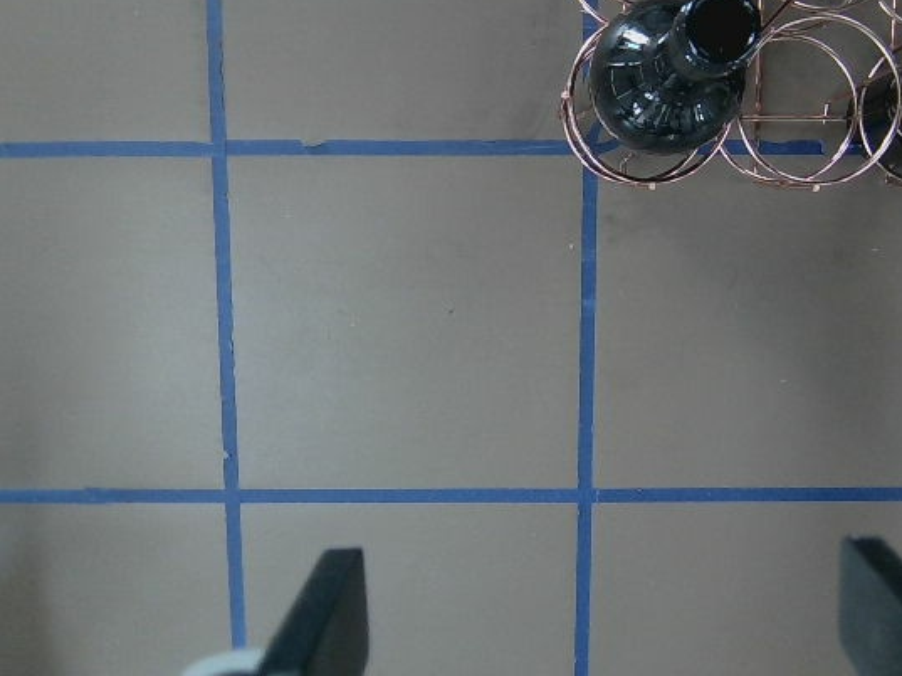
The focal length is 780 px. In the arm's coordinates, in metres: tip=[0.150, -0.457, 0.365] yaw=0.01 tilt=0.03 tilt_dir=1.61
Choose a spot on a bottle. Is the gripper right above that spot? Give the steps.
Bottle: pixel (672, 58)
Where the gripper would land: (560, 323)
Error right in the picture: about 0.038 m
Error up in the picture: about 0.129 m
Picture right, in the arm's axes = (cos(yaw), sin(yaw)) = (cos(0.01), sin(0.01)) = (1.000, 0.010)
Picture up, in the arm's axes = (-sin(yaw), cos(yaw)) = (-0.010, 1.000)
Move = error right * picture right + error up * picture up = 0.038 * (1.000, 0.010) + 0.129 * (-0.010, 1.000) = (0.037, 0.129) m
New position = tip + move = (0.150, -0.457) + (0.037, 0.129) = (0.187, -0.328) m
Length of the move = sqrt(0.037^2 + 0.129^2) = 0.134 m
Lined up (within 0.02 m)? 0.134 >= 0.02, so no
